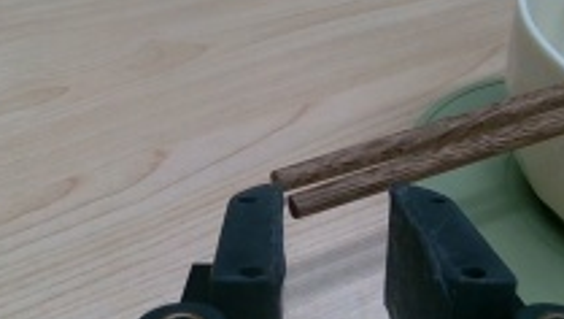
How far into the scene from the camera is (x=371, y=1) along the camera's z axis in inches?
12.72

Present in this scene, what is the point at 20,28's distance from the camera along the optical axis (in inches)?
11.36

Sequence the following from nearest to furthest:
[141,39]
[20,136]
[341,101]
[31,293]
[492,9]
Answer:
[31,293], [20,136], [341,101], [141,39], [492,9]

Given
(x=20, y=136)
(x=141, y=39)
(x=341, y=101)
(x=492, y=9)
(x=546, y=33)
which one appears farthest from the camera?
(x=492, y=9)

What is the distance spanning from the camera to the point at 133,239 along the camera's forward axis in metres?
0.193

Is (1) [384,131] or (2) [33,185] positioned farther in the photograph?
(1) [384,131]

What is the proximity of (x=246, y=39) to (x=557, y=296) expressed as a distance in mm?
181

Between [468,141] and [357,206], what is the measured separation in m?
0.089

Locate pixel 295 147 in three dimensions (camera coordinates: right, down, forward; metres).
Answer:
(0.005, -0.004, 0.231)

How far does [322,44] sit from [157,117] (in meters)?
0.093

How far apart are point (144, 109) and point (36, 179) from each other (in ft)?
0.177

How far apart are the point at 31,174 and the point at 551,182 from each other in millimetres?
178

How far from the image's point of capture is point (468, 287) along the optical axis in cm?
7.2

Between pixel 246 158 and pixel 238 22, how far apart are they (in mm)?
101

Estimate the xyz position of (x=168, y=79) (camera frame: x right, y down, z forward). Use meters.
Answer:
(-0.050, -0.035, 0.262)

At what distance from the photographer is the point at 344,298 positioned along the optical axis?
0.179 m

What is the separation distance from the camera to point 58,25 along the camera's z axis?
0.292m

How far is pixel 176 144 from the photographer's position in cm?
22.9

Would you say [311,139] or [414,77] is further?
[414,77]

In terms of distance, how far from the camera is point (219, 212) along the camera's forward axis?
0.670ft

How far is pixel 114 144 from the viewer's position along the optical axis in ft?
0.748

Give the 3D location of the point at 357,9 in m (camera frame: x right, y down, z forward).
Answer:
(0.040, -0.079, 0.316)

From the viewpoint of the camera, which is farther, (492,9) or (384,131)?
(492,9)
